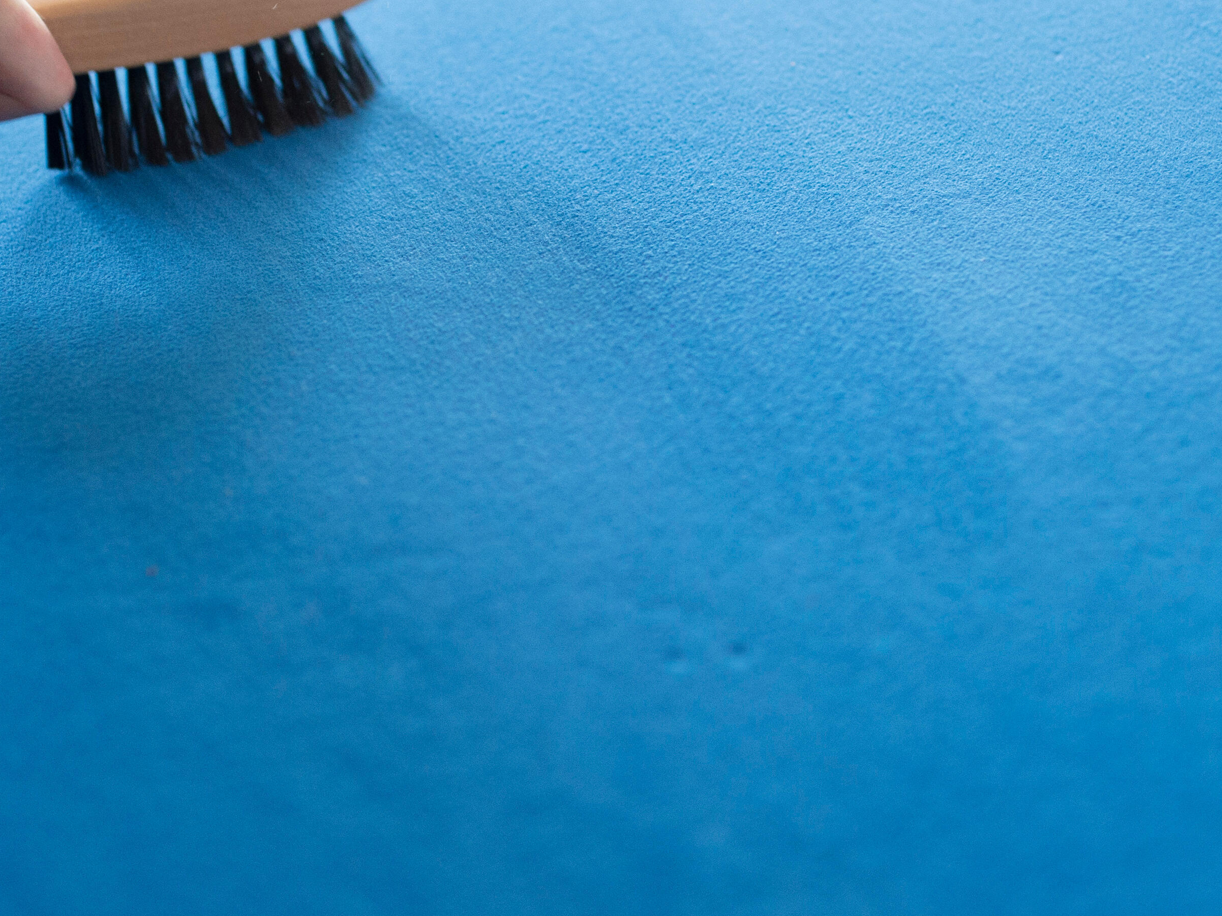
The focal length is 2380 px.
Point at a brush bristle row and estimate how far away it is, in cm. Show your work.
Position in the image: (191, 108)
Edges: (50, 140), (368, 63)
Size in pixels = √((368 - 50)² + (140 - 63)²) = 327 px
Actual size ≈ 10.0 cm
Depth = focal length · actual size / size in pixels = 2380 · 10.0 / 327 = 72.8 cm
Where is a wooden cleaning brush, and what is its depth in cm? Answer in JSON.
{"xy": [196, 31], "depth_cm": 71.6}
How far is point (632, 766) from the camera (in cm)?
53.0
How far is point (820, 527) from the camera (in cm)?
58.0
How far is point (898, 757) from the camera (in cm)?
52.9
